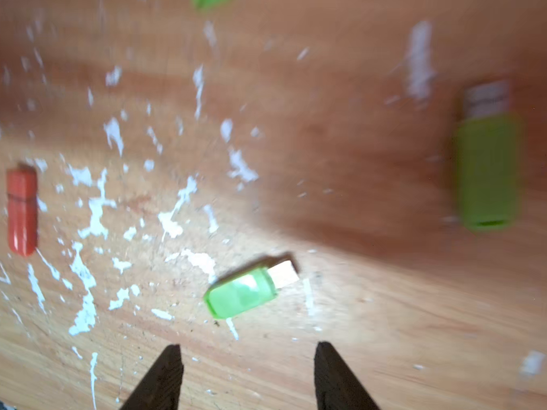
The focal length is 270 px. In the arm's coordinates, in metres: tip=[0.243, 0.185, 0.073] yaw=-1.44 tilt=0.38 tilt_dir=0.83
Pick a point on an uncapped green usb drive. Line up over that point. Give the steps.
Uncapped green usb drive: at (242, 293)
Spot straight below the gripper: (278, 282)
Gap right in the picture ≈ -0.020 m
Gap up in the picture ≈ -0.005 m
Picture right, in the arm's axes = (cos(yaw), sin(yaw)) = (cos(-1.44), sin(-1.44)) = (0.130, -0.991)
Picture up, in the arm's axes = (-sin(yaw), cos(yaw)) = (0.991, 0.130)
Move = gap right * picture right + gap up * picture up = -0.020 * (0.130, -0.991) + (-0.005) * (0.991, 0.130) = (-0.008, 0.019) m
Target = tip + move = (0.243, 0.185) + (-0.008, 0.019) = (0.235, 0.204) m
Distance to move = sqrt((-0.008)^2 + 0.019^2) = 0.021 m
Lined up to begin with (within 0.02 m)? 0.021 >= 0.02, so no
